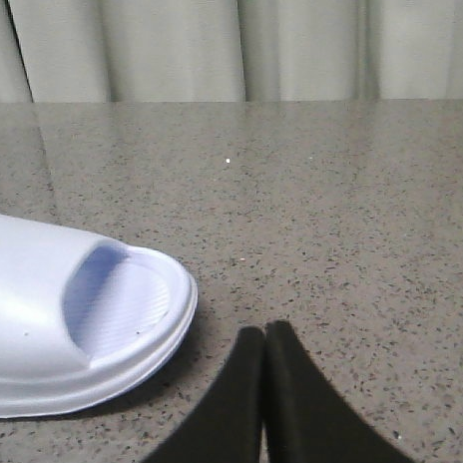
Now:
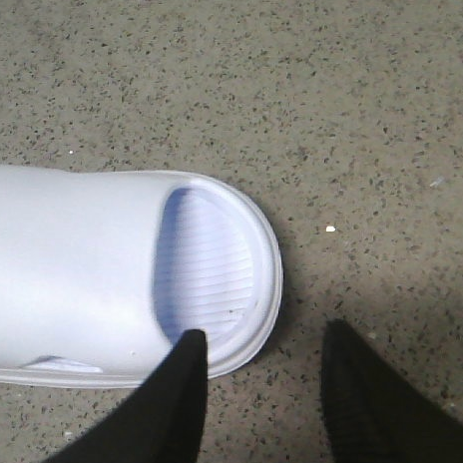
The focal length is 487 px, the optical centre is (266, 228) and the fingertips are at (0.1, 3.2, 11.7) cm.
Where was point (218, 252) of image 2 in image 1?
[139, 298]
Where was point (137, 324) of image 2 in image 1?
[40, 317]
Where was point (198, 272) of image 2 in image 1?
[116, 309]
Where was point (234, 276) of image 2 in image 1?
[149, 312]
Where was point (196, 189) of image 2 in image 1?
[132, 255]
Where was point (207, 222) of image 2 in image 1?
[136, 279]
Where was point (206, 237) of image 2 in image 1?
[132, 288]
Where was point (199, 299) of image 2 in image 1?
[111, 326]
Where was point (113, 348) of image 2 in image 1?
[5, 328]
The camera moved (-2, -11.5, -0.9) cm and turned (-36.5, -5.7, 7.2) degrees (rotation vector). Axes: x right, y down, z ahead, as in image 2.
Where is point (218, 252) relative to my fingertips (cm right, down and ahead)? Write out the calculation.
Same point in image 1: (139, 298)
Lens distortion: small
With the camera's turn undone = (139, 298) rotated by (36.5, 5.7, -7.2) degrees = (169, -17)
Disparity in y = -17 - 252 = -269 px
Pixels from centre = -17 - 228 = -245 px
Depth = (focal length × move down - pixels from centre × move ahead) / disparity = (487 × (-11.5) - (-245) × (-0.9)) / (-269) = (-5600.5 - 220.5) / (-269) = -5821 / (-269) = 21.6 cm
Right of the camera = (x - centre x) × depth / focal length = (218 - 266) × 21.6 / 487 = -2.1 cm
Down from the camera = (y - centre y) × depth / focal length = (252 - 228) × 21.6 / 487 = 1.1 cm
From the fingertips = (right, down, depth) - fingertips = (-2.1, 1.1, 21.6) - (0.1, 3.2, 11.7) = (-2.2, -2.1, 9.9) cm
Between the fingers? no
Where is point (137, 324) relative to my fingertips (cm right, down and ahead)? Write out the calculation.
Same point in image 1: (40, 317)
Lens distortion: small
With the camera's turn undone = (40, 317) rotated by (36.5, 5.7, -7.2) degrees = (76, 20)
Disparity in y = 20 - 324 = -304 px
Pixels from centre = 20 - 228 = -208 px
Depth = (focal length × move down - pixels from centre × move ahead) / disparity = (487 × (-11.5) - (-208) × (-0.9)) / (-304) = (-5600.5 - 187.2) / (-304) = -5787.7 / (-304) = 19.0 cm
Right of the camera = (x - centre x) × depth / focal length = (137 - 266) × 19.0 / 487 = -5.0 cm
Down from the camera = (y - centre y) × depth / focal length = (324 - 228) × 19.0 / 487 = 3.7 cm
From the fingertips = (right, down, depth) - fingertips = (-5.0, 3.7, 19.0) - (0.1, 3.2, 11.7) = (-5.1, 0.5, 7.3) cm
Between the fingers? no
